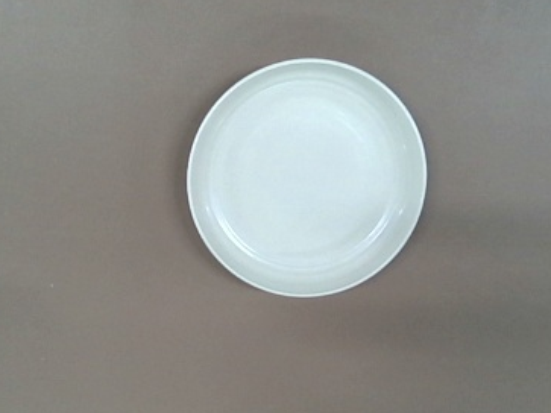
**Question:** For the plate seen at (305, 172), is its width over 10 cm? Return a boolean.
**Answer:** True

